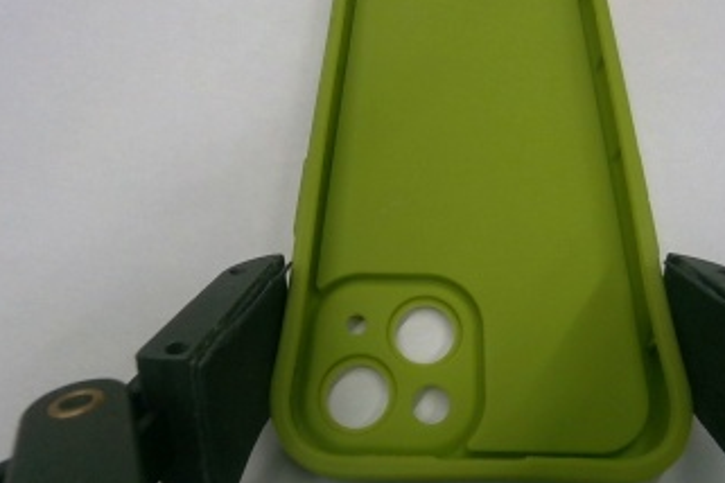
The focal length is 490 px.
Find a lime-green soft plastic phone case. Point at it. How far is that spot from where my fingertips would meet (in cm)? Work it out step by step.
Where the fingertips would meet: at (462, 287), depth ≈ 11.4 cm
Lime-green soft plastic phone case: at (475, 222), depth ≈ 10.0 cm
Forward = object depth - fingertip depth = 10.0 - 11.4 = -1.4 cm
Right of the fingertips ≈ 0.2 cm
Down from the fingertips ≈ -1.4 cm
Total distance = √(forward² + right² + down²) = √((-1.4)² + 0.2² + (-1.4)²) = 2.0 cm
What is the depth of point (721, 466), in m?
0.091
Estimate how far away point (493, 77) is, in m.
0.126
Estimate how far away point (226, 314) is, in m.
0.072
